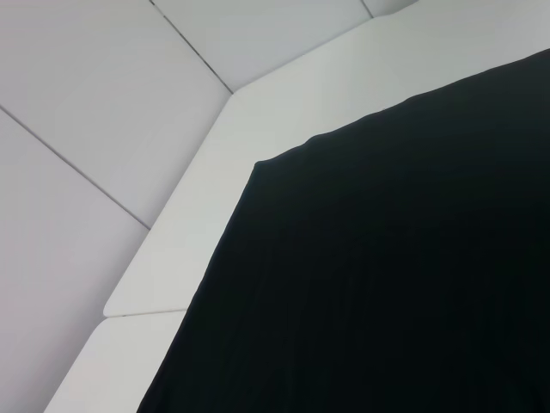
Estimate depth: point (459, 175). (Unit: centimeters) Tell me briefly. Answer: The camera is separated from point (459, 175) by 52.0 centimeters.
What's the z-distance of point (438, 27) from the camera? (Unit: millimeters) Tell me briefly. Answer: The z-distance from the camera to point (438, 27) is 767 millimeters.
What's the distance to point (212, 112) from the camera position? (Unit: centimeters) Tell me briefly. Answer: In camera coordinates, point (212, 112) has a depth of 120.1 centimeters.
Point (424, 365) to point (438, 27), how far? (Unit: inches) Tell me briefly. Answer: The 3D distance between point (424, 365) and point (438, 27) comes to 21.3 inches.
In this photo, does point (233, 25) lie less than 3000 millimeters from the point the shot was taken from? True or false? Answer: True
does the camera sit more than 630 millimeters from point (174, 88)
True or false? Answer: True
